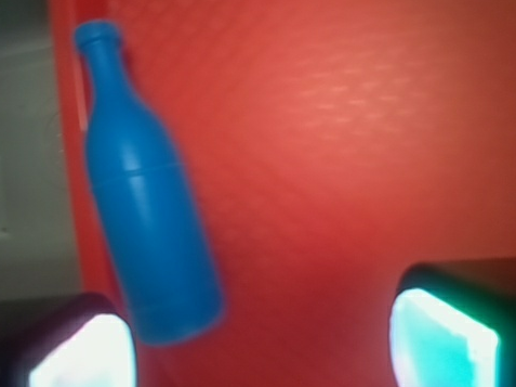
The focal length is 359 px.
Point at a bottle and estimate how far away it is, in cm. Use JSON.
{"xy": [143, 211], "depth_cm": 11.5}
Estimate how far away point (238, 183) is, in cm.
13.9
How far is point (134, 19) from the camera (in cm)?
14.1
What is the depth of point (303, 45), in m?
0.136
